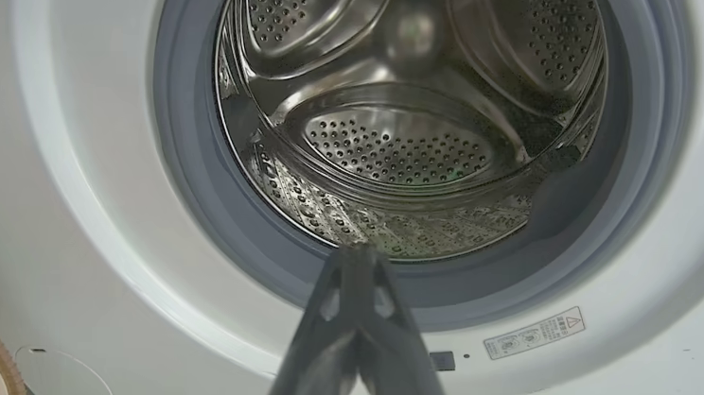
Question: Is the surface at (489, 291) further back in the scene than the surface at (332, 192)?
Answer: No.

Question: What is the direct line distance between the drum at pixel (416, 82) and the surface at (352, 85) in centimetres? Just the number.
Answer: 9.4

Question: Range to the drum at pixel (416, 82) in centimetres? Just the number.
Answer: 68.6

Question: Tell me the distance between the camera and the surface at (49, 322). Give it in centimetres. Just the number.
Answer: 43.6

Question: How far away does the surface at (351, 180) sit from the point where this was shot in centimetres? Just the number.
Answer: 77.9

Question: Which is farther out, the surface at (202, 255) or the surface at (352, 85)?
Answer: surface at (352, 85)

